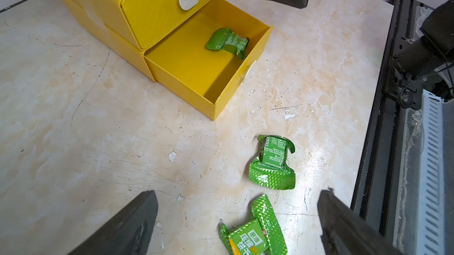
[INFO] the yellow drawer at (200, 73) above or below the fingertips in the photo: above
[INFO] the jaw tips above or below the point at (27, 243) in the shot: above
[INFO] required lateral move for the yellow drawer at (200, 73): left
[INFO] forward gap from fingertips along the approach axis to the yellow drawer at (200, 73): 0.254 m
